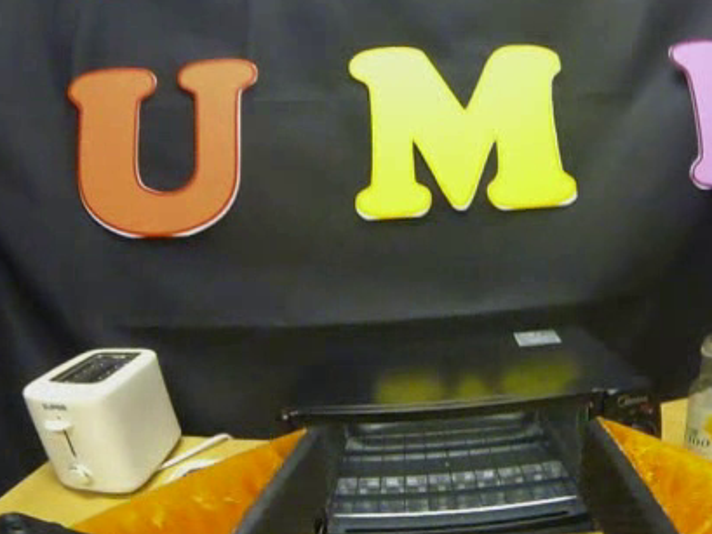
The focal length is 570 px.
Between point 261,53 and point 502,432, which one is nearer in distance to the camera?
point 502,432

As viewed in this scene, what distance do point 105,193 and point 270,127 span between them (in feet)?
0.933

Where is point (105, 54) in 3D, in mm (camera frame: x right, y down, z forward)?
(-419, -362, 770)

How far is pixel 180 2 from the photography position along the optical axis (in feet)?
2.501

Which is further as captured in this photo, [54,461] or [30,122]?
[30,122]

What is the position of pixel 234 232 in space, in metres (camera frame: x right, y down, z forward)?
(-0.178, -0.053, 0.797)

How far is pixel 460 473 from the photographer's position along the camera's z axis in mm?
559

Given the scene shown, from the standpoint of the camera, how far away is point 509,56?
2.512 feet

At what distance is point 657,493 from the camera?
3.88 inches

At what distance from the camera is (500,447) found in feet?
1.982

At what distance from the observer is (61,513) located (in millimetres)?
537

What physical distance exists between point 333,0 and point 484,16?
9.46 inches

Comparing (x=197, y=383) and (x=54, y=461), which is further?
(x=197, y=383)

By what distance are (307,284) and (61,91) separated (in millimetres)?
530

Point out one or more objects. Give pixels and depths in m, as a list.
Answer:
- black electric oven [465, 371]: 0.524 m

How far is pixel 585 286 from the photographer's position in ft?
2.594

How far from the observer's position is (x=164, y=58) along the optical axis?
30.45 inches

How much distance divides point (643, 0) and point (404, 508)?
0.926m
